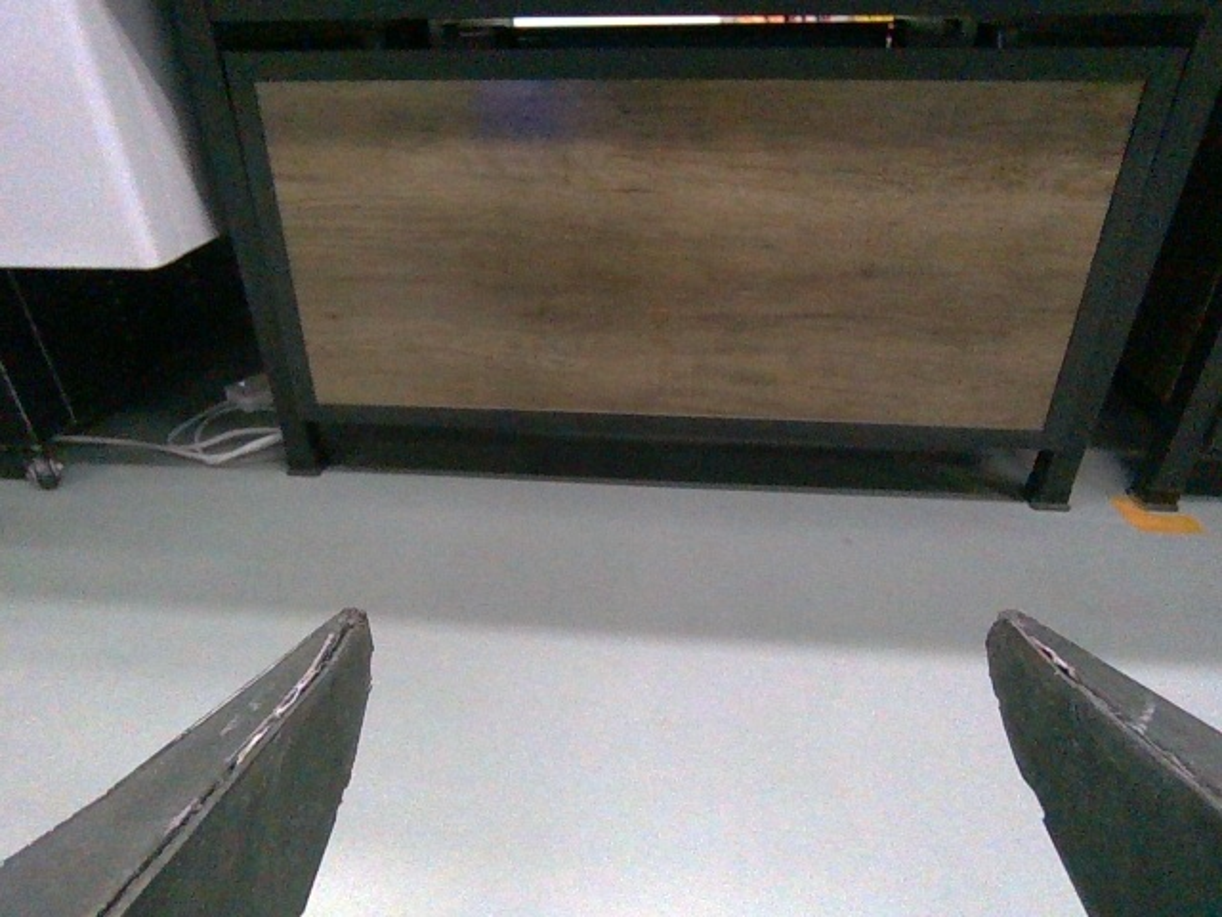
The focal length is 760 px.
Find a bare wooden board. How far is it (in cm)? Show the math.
Pixel: (783, 249)
Edge pixels: (290, 250), (1091, 256)
Apparent span = sqrt((1091 - 290)**2 + (256 - 250)**2) = 801 px
True span ~ 98.0 cm
Distance = focal length * true span / apparent span = 760 * 98.0 / 801 = 93.0 cm
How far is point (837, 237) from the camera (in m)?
0.899
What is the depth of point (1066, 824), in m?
0.085
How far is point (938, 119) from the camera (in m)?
0.829
